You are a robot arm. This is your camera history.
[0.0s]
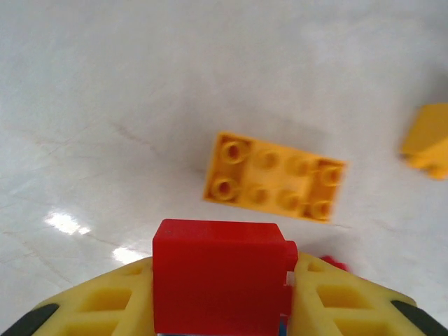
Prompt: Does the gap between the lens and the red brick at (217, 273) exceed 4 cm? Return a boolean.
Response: True

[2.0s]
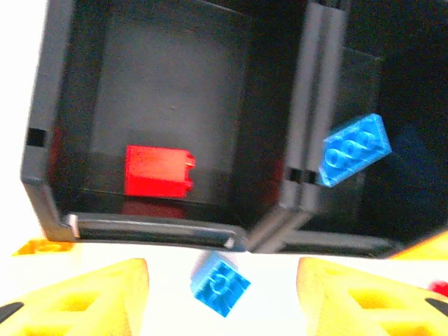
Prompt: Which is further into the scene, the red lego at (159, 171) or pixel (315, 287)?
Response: The red lego at (159, 171).

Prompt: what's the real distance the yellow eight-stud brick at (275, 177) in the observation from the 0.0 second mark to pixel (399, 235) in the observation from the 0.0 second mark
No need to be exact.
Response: 10 cm.

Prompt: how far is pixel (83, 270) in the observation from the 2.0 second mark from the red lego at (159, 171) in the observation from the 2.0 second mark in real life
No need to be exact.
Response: 9 cm.

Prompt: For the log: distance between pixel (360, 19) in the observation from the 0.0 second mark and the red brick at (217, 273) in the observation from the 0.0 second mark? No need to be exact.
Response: 14 cm.

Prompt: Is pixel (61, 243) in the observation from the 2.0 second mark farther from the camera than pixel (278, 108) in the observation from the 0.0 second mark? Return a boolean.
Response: True

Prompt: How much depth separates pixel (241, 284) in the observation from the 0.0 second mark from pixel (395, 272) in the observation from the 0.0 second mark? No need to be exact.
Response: 10 cm.

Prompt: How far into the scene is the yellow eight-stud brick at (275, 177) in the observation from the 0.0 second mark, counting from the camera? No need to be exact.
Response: 12 cm.

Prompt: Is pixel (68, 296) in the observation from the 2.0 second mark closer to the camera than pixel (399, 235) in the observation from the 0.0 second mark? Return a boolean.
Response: True

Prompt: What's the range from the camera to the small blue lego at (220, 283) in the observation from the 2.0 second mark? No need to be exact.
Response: 20 cm.

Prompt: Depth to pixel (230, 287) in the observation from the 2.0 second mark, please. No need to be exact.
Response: 20 cm.

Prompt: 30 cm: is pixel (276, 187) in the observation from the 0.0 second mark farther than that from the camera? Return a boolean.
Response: False

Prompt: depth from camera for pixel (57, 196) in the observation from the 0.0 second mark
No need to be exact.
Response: 13 cm.

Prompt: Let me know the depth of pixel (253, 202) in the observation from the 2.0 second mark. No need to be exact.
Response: 16 cm.

